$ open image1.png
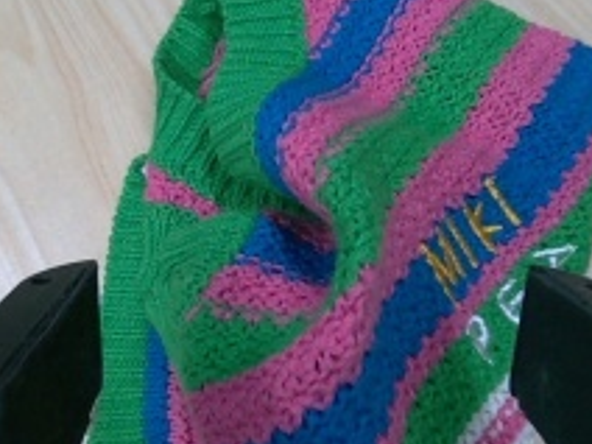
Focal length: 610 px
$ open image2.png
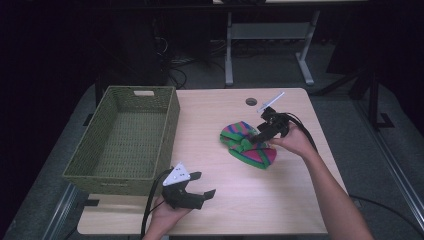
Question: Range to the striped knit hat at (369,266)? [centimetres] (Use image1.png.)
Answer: 10 cm.

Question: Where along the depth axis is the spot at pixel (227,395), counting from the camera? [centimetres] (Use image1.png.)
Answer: 11 cm.

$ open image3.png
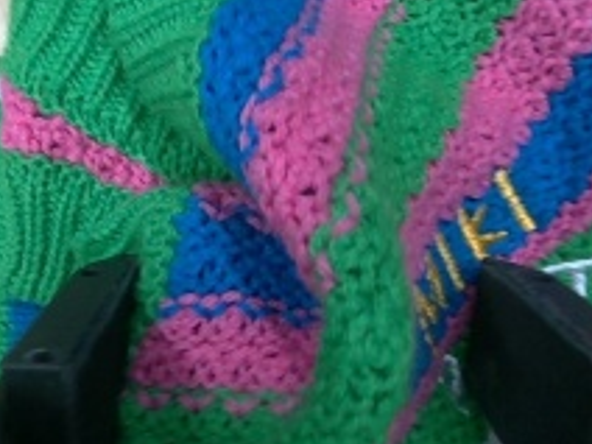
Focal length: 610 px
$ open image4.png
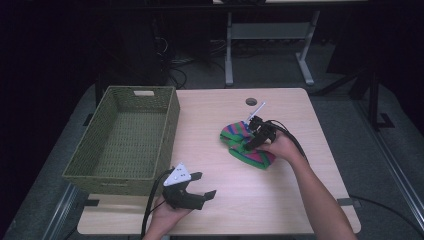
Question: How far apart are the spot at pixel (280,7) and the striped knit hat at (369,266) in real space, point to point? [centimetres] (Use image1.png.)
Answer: 10 cm.

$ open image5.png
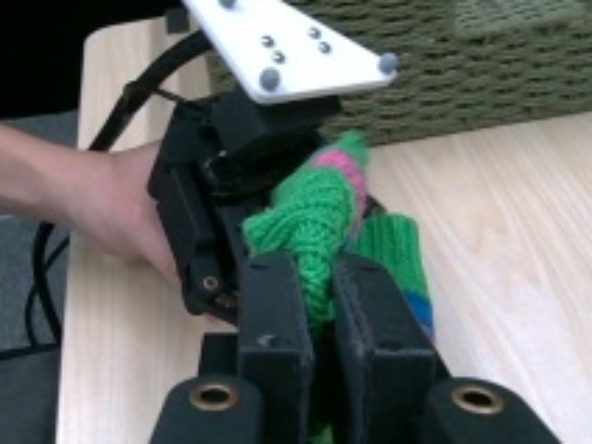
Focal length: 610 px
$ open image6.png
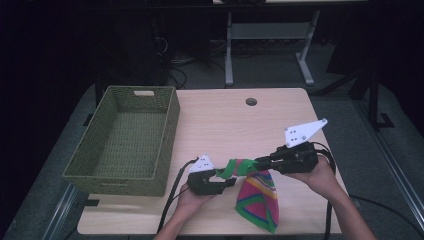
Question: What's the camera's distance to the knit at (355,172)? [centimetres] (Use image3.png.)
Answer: 7 cm.

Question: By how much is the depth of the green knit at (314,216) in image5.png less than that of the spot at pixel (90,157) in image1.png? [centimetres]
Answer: 7 cm.

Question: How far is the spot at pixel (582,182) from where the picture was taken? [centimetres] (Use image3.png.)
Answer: 10 cm.

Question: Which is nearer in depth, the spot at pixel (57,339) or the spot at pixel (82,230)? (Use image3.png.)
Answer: The spot at pixel (57,339).

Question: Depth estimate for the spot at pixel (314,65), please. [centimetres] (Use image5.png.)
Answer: 21 cm.

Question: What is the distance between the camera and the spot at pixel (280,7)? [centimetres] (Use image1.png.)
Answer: 17 cm.

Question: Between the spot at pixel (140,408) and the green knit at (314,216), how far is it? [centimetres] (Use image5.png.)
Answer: 21 cm.

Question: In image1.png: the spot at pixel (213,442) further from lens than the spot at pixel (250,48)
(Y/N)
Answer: N.

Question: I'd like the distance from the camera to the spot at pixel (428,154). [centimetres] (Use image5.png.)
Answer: 41 cm.

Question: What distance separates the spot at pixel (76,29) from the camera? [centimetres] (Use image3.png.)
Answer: 9 cm.

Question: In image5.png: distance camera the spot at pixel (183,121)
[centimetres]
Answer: 25 cm.

